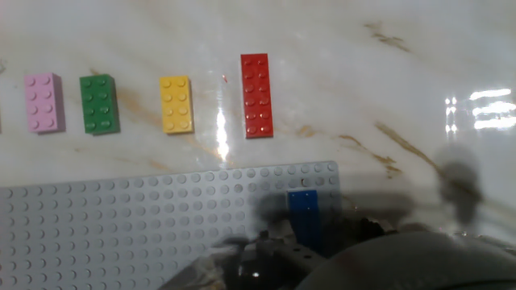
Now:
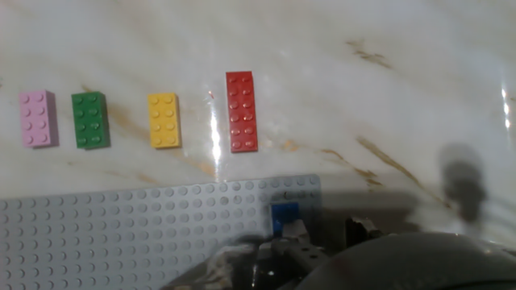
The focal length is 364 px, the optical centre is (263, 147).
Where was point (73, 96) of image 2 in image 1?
[82, 79]
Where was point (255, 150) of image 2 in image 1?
[271, 135]
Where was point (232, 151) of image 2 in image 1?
[247, 137]
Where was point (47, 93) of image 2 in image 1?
[53, 75]
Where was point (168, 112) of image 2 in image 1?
[180, 96]
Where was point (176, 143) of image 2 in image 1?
[189, 128]
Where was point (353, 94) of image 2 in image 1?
[371, 78]
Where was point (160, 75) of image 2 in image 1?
[171, 58]
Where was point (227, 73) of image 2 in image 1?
[242, 55]
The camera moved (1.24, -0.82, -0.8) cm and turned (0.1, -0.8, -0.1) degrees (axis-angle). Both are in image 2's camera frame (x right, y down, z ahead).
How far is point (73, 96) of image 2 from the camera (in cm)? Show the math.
Match in image 1: (82, 79)
Lens distortion: small
Without the rotation = (82, 79) rotated by (-0.1, 0.8, 0.1) degrees = (88, 80)
Disparity in y = 80 - 96 = -16 px
Pixels from centre = 80 - 147 = -67 px
Depth = (focal length * move down - pixels from centre * move ahead) / disparity = (364 * (-0.82) - (-67) * (-0.8)) / (-16) = (-298.48 - 53.6) / (-16) = -352.08 / (-16) = 22.0 cm
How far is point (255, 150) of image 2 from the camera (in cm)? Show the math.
Match in image 1: (271, 135)
Lens distortion: small
Without the rotation = (271, 135) rotated by (-0.1, 0.8, 0.1) degrees = (276, 136)
Disparity in x = 276 - 255 = 21 px
Pixels from centre = 276 - 263 = 13 px
Depth = (focal length * move right - pixels from centre * move ahead) / disparity = (364 * 1.24 - 13 * (-0.8)) / 21 = (451.36 - (-10.4)) / 21 = 461.76 / 21 = 22.0 cm
